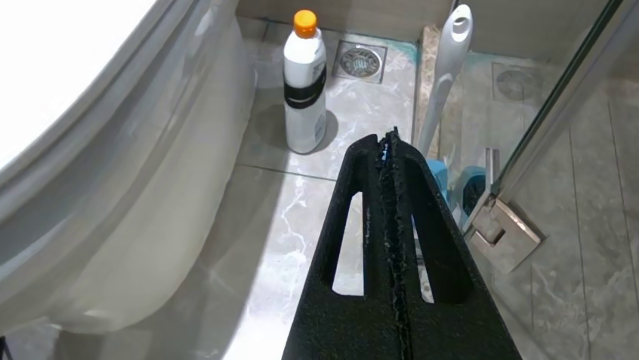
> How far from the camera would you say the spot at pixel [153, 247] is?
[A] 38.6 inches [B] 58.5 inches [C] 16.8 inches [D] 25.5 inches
[D]
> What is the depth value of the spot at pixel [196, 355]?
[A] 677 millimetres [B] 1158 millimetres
[A]
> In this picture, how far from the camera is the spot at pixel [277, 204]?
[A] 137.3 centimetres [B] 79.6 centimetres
[B]
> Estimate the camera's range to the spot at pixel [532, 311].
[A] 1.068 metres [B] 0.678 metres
[B]
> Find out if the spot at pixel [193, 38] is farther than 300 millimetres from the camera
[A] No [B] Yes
[B]
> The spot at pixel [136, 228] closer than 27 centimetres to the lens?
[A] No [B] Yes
[A]
